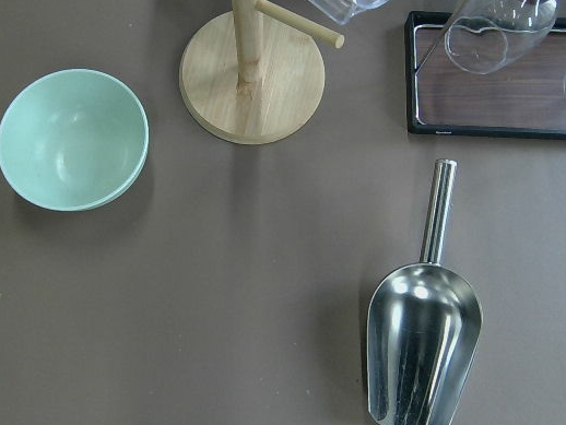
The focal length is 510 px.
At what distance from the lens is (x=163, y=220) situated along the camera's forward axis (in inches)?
19.18

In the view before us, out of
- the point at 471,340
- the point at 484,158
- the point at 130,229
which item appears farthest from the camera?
the point at 484,158

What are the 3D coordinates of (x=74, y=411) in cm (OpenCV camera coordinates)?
(-18.4, 17.6, 44.7)

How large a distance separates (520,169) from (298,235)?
0.764 feet

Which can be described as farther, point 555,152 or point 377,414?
point 555,152

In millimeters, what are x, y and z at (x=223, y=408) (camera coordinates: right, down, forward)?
(-53, 174, 454)

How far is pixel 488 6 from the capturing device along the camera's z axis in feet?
1.36

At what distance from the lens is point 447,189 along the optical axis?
1.477 feet

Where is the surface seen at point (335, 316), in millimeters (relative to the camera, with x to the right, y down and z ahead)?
(49, 96, 476)

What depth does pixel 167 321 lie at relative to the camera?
467 millimetres

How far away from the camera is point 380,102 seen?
1.719 ft

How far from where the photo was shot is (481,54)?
46.1 cm

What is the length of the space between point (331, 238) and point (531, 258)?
0.19m

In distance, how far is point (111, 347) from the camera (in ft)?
1.51

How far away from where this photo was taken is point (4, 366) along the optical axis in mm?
452

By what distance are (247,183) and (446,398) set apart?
0.861ft

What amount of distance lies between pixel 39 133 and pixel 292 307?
291 millimetres

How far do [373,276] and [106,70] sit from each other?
343mm

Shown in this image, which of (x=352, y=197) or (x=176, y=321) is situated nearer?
(x=176, y=321)

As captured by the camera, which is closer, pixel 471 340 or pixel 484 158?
pixel 471 340

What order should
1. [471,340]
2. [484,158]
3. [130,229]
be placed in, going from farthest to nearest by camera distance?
1. [484,158]
2. [130,229]
3. [471,340]

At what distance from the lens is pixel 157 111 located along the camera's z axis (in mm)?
510

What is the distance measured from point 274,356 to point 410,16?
1.219ft
